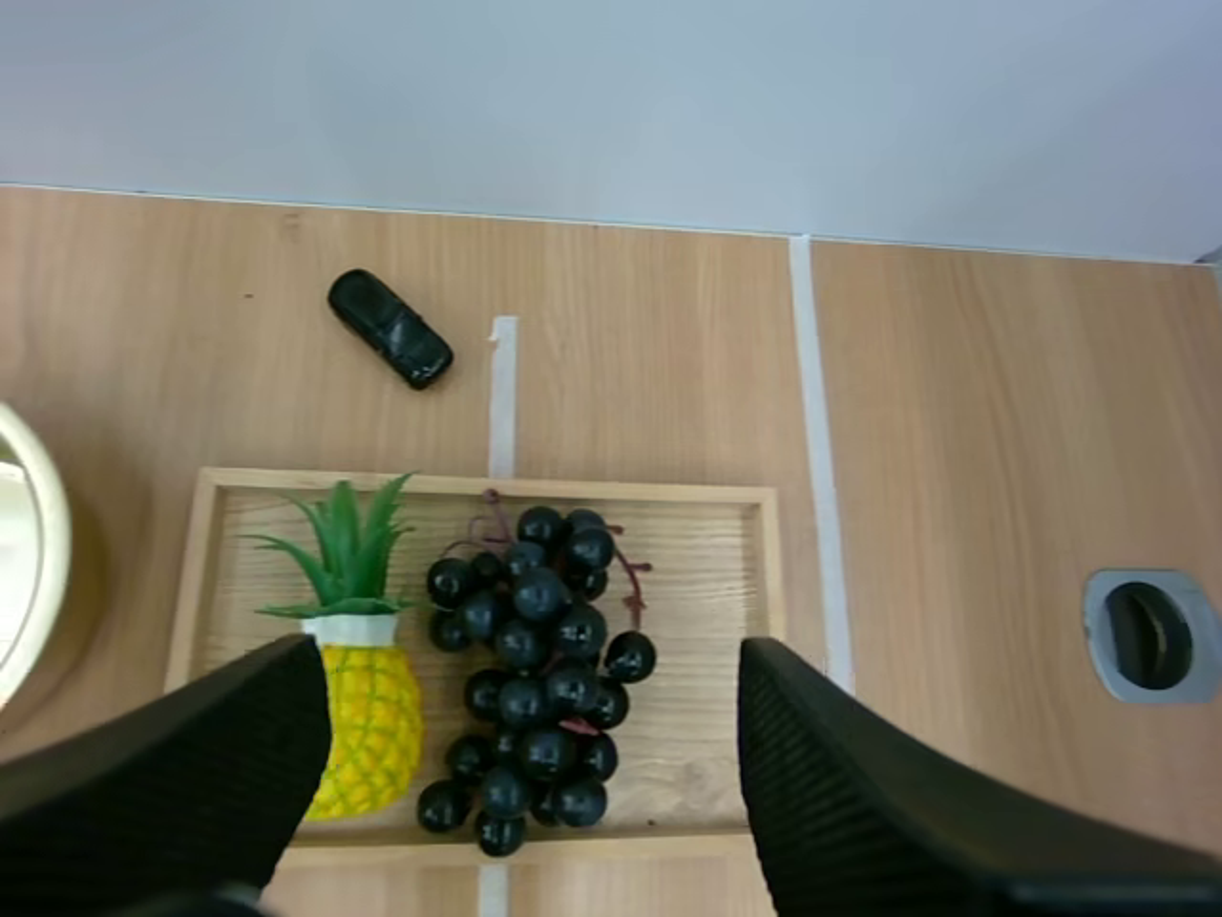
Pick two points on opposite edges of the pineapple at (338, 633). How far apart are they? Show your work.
Real size ≈ 11.8 cm
Endpoints: (330, 494), (350, 816)
Apparent size = √((350 − 330)² + (816 − 494)²) = 323 px
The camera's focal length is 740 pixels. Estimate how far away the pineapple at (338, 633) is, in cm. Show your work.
Distance = focal length × real size ÷ apparent size = 740 × 11.8 ÷ 323 = 27.0 cm
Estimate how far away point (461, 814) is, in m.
0.289
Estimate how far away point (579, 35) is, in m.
0.285
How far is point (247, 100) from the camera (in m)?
0.316
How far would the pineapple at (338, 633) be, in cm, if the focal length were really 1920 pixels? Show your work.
Distance = focal length × real size ÷ apparent size = 1920 × 11.8 ÷ 323 = 70.1 cm
